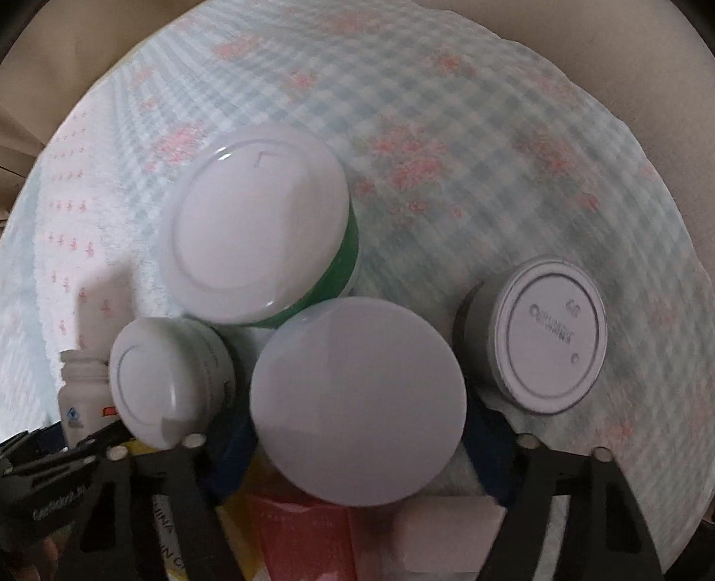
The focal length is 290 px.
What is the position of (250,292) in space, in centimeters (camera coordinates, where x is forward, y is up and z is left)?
(8.2, 0.0, 3.2)

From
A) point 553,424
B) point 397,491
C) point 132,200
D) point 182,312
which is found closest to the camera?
point 397,491

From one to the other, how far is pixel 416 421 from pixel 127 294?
182mm

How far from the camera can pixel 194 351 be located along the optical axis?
0.098m

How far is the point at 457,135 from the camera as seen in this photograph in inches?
5.38

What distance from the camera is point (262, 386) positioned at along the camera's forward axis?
3.35 inches

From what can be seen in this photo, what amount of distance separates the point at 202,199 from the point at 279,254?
0.125 feet

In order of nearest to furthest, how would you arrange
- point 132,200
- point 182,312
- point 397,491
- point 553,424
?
point 397,491 → point 553,424 → point 182,312 → point 132,200

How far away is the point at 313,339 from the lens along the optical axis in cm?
8.6

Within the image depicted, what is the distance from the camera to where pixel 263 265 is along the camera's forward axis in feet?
0.272

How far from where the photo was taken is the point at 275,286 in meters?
0.082

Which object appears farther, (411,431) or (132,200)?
(132,200)

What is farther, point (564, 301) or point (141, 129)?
point (141, 129)

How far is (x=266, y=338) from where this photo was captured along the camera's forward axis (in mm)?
130

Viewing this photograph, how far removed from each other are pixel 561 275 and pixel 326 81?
0.582ft

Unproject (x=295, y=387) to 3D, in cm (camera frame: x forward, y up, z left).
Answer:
(8.4, -3.0, 1.9)

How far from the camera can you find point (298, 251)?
82mm

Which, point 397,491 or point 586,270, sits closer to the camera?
point 397,491

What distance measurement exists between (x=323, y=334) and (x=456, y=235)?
0.259 feet

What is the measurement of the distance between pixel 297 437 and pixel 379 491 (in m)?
0.032

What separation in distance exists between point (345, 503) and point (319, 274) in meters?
0.075

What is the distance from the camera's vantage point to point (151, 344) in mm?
93

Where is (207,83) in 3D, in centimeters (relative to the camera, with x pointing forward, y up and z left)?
(17.2, 17.7, 12.5)
